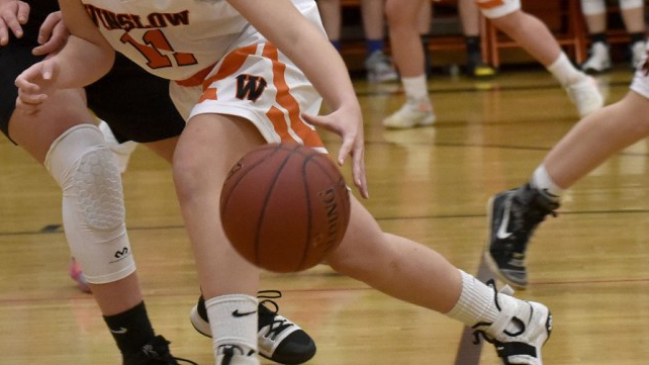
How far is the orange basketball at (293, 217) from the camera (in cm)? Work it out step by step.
Endpoints: (220, 208), (350, 208)
True span ≈ 25.3 cm
Span in the image = 350 - 220 = 130 px
Focal length ≈ 2630 px
Depth = focal length × true span / span in the image = 2630 × 25.3 / 130 = 511.8 cm
